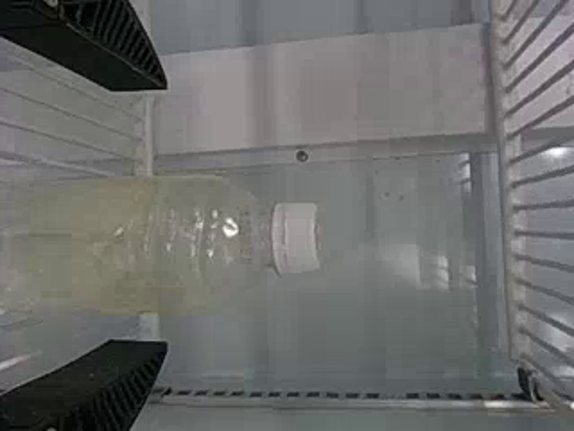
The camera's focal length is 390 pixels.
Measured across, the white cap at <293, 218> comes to 0.7 inches.
